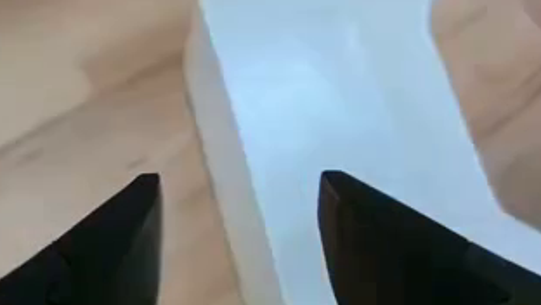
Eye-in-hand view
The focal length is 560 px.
Which of the two, the point at x=371, y=297 or the point at x=139, y=38, is further from the camera?
A. the point at x=371, y=297 B. the point at x=139, y=38
-> B.
Please determine how far apart the point at x=371, y=297 and the point at x=120, y=110 are.
A. 0.155 m B. 0.251 m
-> B.
Guess how far the point at x=174, y=219 is from the lens.
A. 0.310 m B. 0.142 m
-> A.
Am I right that the point at x=443, y=49 is closer to the camera than the point at x=222, y=181, or not?
A. No B. Yes
-> A.
Using depth, how far is the point at x=312, y=208 from the point at x=443, y=49?
A. 0.317 m B. 0.035 m C. 0.153 m D. 0.074 m
-> C.
Can you tell how far the point at x=120, y=110 is from the camera?
A. 0.313 m B. 0.154 m
-> A.
So how far is the point at x=222, y=181 from the point at x=139, y=38?
A. 0.145 m B. 0.212 m C. 0.099 m
-> C.
